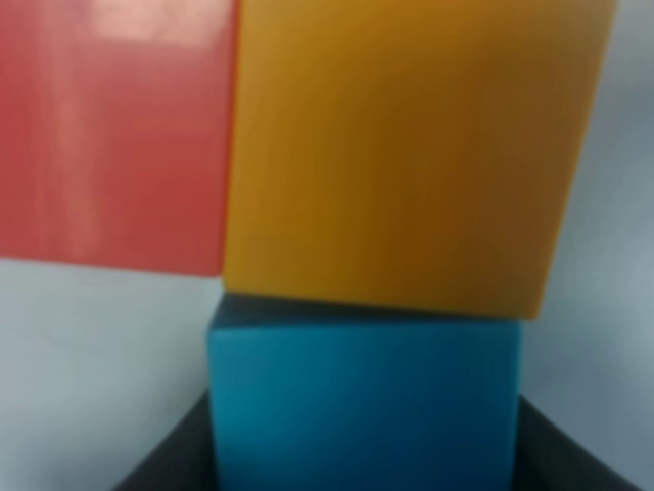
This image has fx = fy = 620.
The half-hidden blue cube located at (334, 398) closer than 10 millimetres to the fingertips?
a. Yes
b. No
b. No
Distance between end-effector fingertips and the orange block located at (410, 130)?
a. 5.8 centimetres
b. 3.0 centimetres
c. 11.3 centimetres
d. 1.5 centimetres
a. 5.8 centimetres
